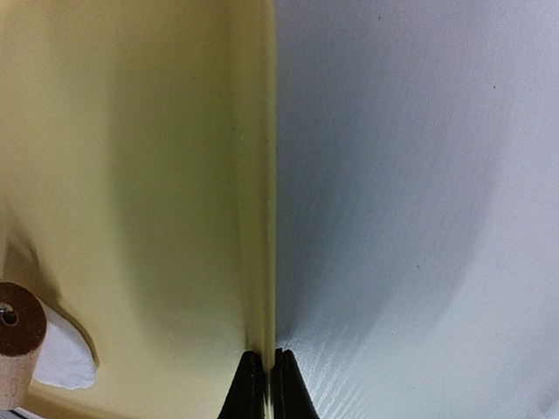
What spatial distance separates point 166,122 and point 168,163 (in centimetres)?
1.1

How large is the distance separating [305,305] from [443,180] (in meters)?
0.057

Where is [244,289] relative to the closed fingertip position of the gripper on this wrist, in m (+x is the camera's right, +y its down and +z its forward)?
(-0.011, -0.027, -0.006)

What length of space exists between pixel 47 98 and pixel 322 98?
78mm

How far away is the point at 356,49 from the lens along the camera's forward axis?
6.4 cm

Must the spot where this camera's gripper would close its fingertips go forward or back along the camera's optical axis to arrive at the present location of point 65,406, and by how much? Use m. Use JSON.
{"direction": "forward", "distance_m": 0.033}

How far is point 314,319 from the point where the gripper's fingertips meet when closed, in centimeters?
1.9

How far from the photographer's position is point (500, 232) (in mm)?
82

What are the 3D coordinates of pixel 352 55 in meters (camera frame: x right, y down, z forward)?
(0.019, -0.037, 0.065)

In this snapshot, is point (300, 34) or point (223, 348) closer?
point (300, 34)

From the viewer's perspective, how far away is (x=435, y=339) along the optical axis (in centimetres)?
10.0

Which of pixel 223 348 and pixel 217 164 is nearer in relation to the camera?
pixel 217 164

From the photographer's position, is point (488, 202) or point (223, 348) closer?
point (488, 202)

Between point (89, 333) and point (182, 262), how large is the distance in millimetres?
60

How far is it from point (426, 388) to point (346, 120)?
12.9cm

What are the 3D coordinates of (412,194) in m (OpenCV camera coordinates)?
(0.039, -0.004, 0.078)

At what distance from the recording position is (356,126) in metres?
0.071

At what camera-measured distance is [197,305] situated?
0.091m

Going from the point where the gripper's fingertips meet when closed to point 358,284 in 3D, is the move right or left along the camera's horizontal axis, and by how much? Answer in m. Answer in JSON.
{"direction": "right", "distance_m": 0.024}

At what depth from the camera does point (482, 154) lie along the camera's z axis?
7.2cm

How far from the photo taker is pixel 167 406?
11.8cm

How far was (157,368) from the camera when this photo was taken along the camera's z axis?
0.344 ft

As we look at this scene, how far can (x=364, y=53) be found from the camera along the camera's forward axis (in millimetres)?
64

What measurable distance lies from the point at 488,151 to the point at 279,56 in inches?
2.56

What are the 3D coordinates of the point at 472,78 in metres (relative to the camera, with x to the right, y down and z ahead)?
(0.055, -0.036, 0.064)
